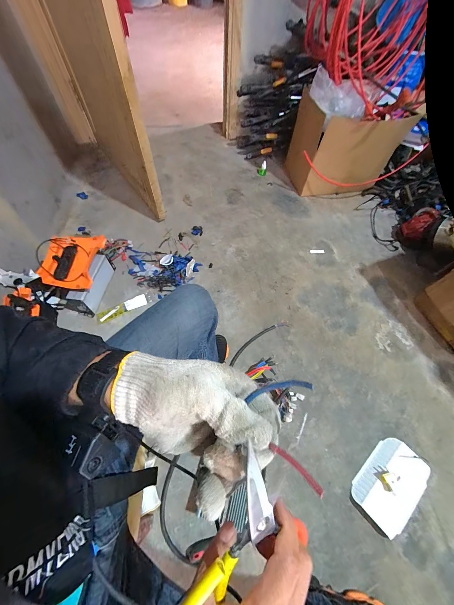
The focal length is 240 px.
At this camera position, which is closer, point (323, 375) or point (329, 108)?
point (323, 375)

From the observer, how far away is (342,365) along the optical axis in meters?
0.920

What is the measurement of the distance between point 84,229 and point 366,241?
1409 mm

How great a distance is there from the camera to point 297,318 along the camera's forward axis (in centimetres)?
101.5

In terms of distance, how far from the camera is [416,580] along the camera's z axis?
64.6cm

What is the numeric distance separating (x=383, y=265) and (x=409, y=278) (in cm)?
12.3

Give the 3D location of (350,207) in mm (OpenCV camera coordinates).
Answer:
(691, -530, 1360)

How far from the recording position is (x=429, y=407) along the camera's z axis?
855mm

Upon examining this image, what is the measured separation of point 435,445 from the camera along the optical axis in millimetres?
794

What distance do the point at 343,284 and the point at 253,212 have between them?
0.596m

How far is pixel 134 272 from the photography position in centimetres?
107.5

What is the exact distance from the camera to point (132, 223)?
48.37 inches

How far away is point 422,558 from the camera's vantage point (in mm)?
665

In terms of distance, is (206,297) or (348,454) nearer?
(206,297)

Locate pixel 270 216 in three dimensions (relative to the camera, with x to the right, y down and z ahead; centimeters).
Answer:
(23.6, -46.5, 131.9)

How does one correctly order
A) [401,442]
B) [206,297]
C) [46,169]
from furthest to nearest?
[46,169], [401,442], [206,297]

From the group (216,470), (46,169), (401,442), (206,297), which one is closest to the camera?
(216,470)

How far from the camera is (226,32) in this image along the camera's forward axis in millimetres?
1397

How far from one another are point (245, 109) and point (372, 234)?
1.153m

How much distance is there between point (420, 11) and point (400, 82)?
24.3cm

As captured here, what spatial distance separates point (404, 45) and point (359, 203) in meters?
0.724

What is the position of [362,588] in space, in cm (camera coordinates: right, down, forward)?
(35.8, 75.4, 64.1)
